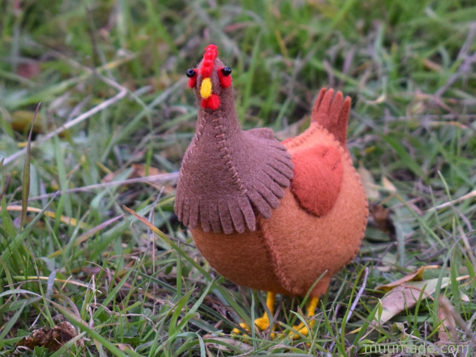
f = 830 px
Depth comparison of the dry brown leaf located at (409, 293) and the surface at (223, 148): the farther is the dry brown leaf located at (409, 293).
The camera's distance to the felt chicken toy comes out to 15 inches.
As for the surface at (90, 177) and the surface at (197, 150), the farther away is the surface at (90, 177).
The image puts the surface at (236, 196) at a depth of 14 inches.
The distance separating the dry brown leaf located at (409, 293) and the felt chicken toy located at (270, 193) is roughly 4 inches.
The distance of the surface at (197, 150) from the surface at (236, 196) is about 1 inch.
